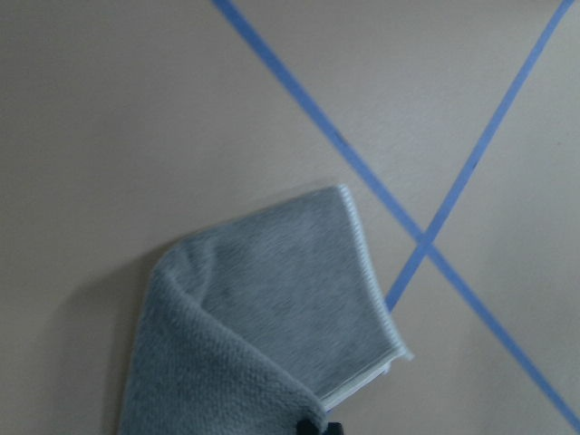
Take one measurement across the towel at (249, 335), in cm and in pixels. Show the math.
True span ≈ 15.1 cm
Opposite edges: (128, 378), (378, 290)
Span in the image = √((378 − 128)² + (378 − 290)²) = 265 px
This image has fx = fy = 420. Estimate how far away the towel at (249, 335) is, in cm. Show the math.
Distance = focal length × true span ÷ span in the image = 420 × 15.1 ÷ 265 = 23.9 cm
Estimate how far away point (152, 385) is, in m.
0.19
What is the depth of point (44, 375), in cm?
18.2
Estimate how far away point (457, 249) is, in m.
0.31
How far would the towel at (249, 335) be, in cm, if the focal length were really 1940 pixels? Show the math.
Distance = focal length × true span ÷ span in the image = 1940 × 15.1 ÷ 265 = 110.5 cm
